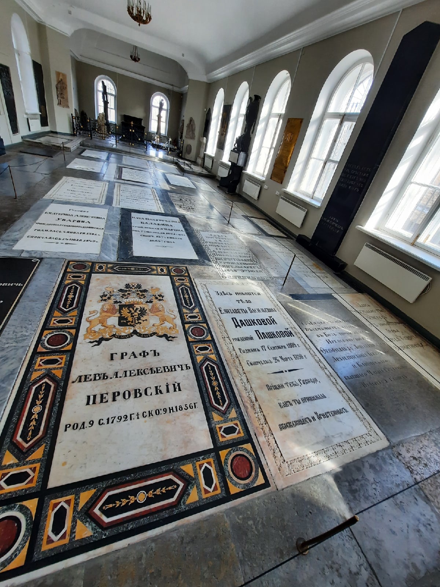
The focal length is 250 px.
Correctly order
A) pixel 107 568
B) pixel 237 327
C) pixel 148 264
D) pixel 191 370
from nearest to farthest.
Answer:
pixel 107 568 < pixel 191 370 < pixel 237 327 < pixel 148 264

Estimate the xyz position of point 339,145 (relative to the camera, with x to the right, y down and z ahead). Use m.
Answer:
(2.41, -2.98, 4.99)

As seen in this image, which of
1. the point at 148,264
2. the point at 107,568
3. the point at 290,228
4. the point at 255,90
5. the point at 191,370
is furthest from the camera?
the point at 255,90

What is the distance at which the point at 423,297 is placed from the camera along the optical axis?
3.25m

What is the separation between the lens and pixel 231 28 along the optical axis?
291 inches

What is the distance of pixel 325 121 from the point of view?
204 inches

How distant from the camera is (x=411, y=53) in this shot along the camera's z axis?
3314 mm

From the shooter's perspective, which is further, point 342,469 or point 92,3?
point 92,3

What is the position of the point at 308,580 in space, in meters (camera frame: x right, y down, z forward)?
(0.39, 1.29, 1.11)

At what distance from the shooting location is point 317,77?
506 centimetres

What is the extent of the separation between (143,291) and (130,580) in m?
2.04

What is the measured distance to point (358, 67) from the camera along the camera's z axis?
14.8 feet

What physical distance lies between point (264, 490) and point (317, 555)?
330mm

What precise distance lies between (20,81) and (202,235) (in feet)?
30.3

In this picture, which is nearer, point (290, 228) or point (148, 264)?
point (148, 264)

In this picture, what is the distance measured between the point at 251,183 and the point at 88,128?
44.5 feet

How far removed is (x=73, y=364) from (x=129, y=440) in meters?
0.69

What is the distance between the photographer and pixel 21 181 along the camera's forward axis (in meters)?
4.62

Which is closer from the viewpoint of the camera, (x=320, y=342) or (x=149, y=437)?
(x=149, y=437)

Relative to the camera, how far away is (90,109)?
16.1 meters

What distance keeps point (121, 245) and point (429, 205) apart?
14.0 ft

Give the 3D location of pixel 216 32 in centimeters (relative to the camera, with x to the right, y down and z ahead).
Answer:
(-13, -857, 813)

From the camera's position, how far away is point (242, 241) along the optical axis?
4.71 meters
